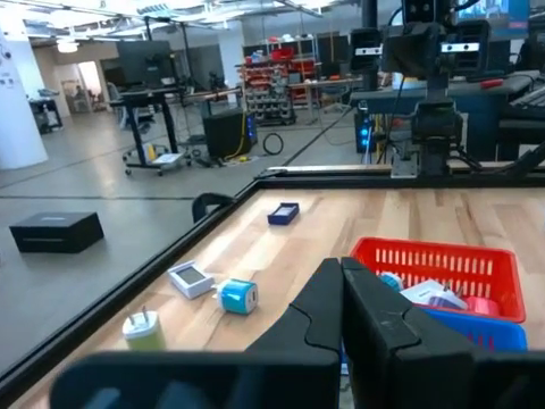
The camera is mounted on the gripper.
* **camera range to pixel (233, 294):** 1.3 feet
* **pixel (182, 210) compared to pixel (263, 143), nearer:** pixel (182, 210)
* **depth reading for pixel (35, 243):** 9.1 feet
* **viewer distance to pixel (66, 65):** 18.0 feet
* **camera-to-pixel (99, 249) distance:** 8.8 feet
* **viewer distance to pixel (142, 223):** 10.0 feet
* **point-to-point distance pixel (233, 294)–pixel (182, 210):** 9.5 feet
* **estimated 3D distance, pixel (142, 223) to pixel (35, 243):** 2.4 feet
